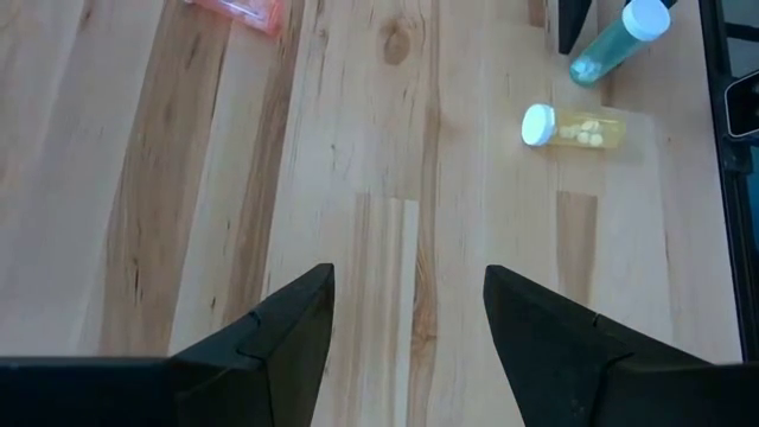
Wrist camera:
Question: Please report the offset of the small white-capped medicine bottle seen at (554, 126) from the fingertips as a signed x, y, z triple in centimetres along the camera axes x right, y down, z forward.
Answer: [9.8, -7.6, 13.1]

